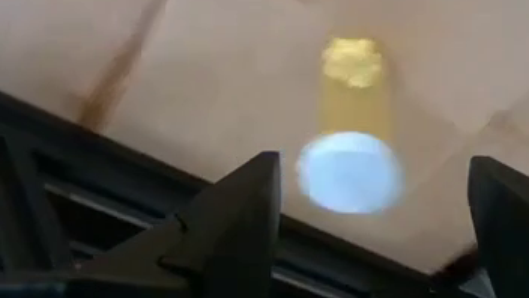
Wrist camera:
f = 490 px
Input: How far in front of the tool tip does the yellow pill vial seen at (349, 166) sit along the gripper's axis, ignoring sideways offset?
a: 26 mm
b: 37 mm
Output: a
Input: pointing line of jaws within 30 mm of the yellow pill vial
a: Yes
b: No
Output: a
